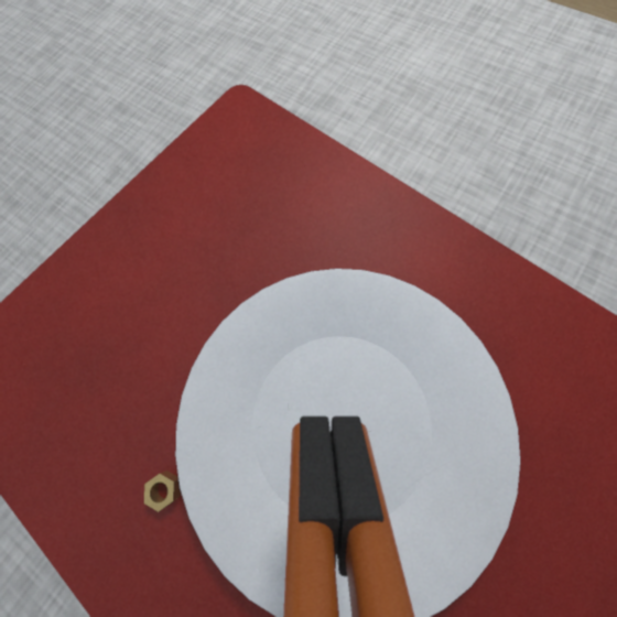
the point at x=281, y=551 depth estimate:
16.0 centimetres.
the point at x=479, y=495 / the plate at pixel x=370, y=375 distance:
7.7 centimetres.
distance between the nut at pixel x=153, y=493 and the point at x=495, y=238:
25.6 centimetres.
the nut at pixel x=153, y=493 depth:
17.7 centimetres.
